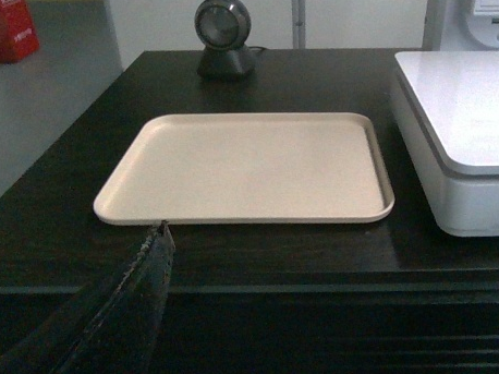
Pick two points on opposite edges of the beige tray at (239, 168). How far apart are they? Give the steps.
True size ≈ 30.2 cm
Edges: (114, 170), (383, 167)
Apparent size = √((383 − 114)² + (170 − 167)²) = 269 px
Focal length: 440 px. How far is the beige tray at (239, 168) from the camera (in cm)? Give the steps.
Distance from the camera = focal length × true size / apparent size = 440 × 30.2 / 269 = 49.4 cm
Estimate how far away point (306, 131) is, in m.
0.582
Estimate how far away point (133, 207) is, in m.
0.449
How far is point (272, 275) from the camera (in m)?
0.377
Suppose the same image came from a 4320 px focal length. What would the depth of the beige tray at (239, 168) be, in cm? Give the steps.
Distance from the camera = focal length × true size / apparent size = 4320 × 30.2 / 269 = 485.0 cm
